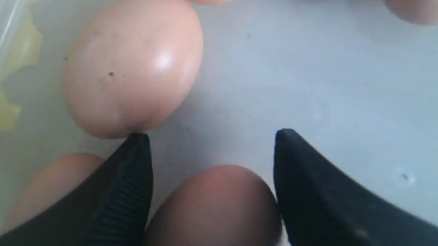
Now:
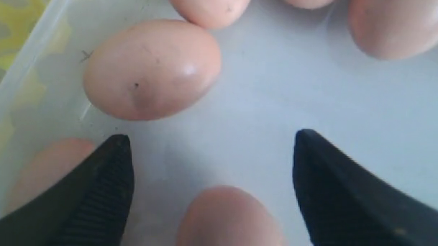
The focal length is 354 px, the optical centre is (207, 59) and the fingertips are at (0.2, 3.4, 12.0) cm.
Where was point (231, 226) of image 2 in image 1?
out of view
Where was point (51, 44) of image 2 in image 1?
[18, 56]
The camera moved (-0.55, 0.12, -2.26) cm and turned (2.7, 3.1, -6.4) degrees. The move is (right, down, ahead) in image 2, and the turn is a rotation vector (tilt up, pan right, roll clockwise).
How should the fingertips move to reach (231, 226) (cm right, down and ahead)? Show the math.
Same point in image 1: out of view, so can't triangulate
Estimated depth ≈ 12.1 cm
Right of the camera = (x - centre x) · depth / focal length = (231 - 207) · 12.1 / 354 = 0.8 cm
Down from the camera = (y - centre y) · depth / focal length = (226 - 59) · 12.1 / 354 = 5.7 cm
Offset = (right, down, depth) - fingertips = (0.8, 5.7, 12.1) - (0.2, 3.4, 12.0) = (0.6, 2.3, 0.1) cm
Is that point where the fingertips would close? no
